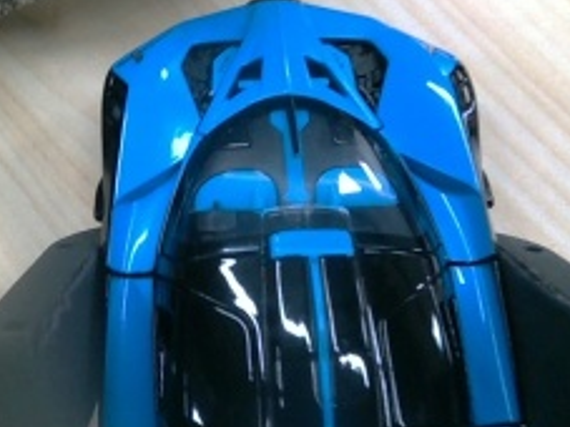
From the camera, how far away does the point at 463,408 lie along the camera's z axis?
0.241 feet

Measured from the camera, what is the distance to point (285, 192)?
0.079m

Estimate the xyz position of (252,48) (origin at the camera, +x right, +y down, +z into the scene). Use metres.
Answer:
(-0.005, -0.025, 0.085)

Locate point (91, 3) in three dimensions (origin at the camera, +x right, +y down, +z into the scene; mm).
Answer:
(-48, -52, 133)

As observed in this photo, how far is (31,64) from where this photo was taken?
0.412 feet

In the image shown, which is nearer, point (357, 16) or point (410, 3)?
point (357, 16)

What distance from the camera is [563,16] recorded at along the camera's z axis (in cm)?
14.1

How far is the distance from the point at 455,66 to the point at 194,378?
63 millimetres

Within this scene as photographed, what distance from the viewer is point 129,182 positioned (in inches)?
3.13

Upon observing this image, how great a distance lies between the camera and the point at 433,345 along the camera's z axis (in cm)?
7.5

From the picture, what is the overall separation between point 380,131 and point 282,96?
1.5 cm

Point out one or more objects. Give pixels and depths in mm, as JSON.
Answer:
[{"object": "blue toy car", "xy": [302, 297], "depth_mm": 73}]

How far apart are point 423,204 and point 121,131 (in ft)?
0.152

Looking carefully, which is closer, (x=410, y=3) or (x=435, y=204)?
(x=435, y=204)

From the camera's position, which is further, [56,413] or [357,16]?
[357,16]

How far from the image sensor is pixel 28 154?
11.7 centimetres

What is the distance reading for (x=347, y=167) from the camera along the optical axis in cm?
8.1

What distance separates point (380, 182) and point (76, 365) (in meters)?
0.050
